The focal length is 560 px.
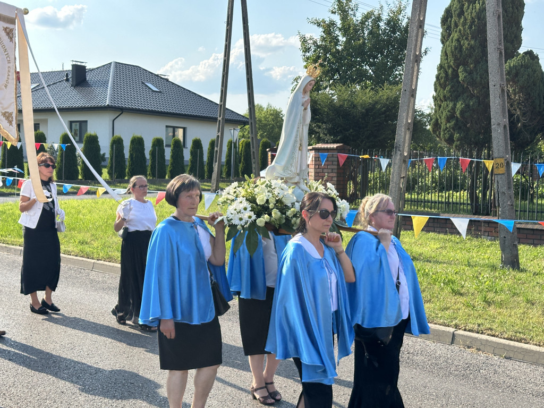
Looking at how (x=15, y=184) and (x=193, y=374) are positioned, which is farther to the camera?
(x=15, y=184)

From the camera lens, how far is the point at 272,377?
439 centimetres

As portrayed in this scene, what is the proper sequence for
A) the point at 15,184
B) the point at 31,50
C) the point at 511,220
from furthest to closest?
the point at 15,184 > the point at 511,220 > the point at 31,50

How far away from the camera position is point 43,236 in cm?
661

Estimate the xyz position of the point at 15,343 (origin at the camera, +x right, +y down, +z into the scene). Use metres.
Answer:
(-2.57, 1.40, 5.61)

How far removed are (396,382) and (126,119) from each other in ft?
106

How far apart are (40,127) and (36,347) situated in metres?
33.9

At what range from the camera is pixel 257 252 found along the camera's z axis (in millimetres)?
4211

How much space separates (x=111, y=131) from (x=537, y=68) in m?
24.7

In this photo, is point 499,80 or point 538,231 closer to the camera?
point 499,80

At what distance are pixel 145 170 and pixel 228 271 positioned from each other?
24.6 metres

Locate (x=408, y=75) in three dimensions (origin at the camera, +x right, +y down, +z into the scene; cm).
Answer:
(220, -207, 902)

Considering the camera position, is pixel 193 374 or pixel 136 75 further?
pixel 136 75

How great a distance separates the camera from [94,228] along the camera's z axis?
42.1 ft

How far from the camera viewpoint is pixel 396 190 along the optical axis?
9344mm

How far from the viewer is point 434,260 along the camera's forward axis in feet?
30.9

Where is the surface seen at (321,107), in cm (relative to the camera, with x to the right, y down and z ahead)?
(212, -416, 2412)

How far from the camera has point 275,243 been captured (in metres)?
4.24

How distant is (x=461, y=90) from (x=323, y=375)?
46.4ft

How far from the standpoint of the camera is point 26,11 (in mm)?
4660

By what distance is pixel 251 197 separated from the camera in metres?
4.13

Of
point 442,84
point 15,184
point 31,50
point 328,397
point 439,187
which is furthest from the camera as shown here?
point 15,184

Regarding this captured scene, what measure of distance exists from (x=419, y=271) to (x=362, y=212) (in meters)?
4.94
